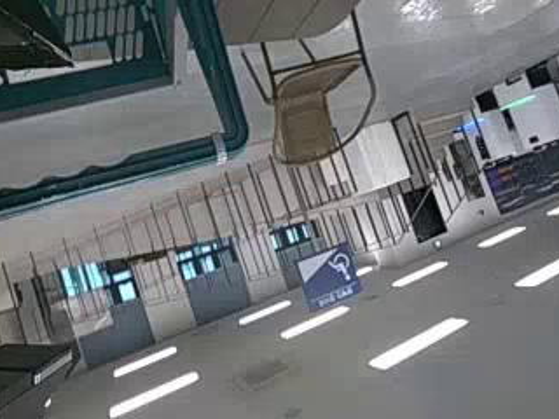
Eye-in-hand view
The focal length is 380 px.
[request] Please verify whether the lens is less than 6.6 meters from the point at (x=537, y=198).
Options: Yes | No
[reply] No
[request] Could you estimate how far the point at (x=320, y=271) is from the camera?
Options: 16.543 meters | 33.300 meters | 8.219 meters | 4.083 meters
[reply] 4.083 meters
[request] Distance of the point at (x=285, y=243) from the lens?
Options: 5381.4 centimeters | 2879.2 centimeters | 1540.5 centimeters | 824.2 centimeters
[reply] 824.2 centimeters
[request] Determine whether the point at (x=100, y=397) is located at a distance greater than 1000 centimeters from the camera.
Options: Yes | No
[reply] No
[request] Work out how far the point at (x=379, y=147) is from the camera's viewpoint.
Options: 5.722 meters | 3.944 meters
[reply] 5.722 meters
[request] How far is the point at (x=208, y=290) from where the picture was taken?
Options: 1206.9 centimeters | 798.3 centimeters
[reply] 798.3 centimeters
